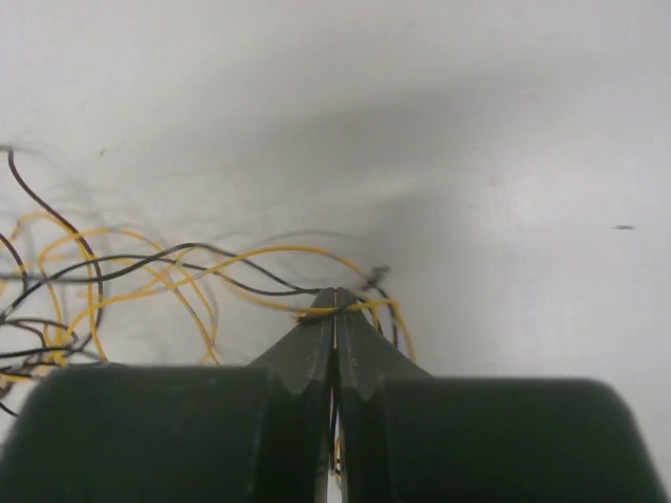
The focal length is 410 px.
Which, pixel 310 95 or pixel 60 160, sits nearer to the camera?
pixel 310 95

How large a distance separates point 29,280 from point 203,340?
96mm

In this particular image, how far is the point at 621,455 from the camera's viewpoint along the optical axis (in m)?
0.03

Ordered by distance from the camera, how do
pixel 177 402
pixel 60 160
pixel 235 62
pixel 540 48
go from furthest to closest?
pixel 60 160, pixel 235 62, pixel 540 48, pixel 177 402

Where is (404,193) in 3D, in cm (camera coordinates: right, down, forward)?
(2.6, -2.4, 15.8)

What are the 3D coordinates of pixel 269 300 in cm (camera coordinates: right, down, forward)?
(-2.9, 1.9, 17.5)

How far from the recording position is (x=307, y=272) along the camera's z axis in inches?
6.70

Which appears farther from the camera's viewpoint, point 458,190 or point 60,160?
point 60,160

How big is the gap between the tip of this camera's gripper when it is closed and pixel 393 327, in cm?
3.2

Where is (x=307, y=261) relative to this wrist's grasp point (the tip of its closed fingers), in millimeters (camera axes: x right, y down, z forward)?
(-11, -16, 20)

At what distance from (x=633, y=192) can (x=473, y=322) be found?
7.2 centimetres

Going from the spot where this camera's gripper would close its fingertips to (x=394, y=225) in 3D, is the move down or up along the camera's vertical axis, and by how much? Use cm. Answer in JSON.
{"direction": "up", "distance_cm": 3.0}

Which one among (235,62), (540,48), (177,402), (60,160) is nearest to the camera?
(177,402)

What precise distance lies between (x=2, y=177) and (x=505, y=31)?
0.23 metres

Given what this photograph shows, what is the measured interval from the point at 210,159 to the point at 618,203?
0.514 feet

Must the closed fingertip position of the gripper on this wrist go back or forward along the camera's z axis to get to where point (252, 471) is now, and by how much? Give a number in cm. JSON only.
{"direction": "back", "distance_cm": 11.7}

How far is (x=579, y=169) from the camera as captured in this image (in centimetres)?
14.4

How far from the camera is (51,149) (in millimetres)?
187

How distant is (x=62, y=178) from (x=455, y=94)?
6.95 inches

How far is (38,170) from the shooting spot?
0.623 feet

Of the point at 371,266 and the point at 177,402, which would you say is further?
the point at 371,266

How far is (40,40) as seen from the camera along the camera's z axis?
0.18 metres

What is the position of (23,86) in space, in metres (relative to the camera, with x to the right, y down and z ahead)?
(-0.143, -0.078, 0.185)

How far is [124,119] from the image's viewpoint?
6.97 inches

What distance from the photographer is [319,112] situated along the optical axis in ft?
0.52

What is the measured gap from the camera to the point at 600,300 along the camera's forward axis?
5.86 inches

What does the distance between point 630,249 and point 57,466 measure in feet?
0.56
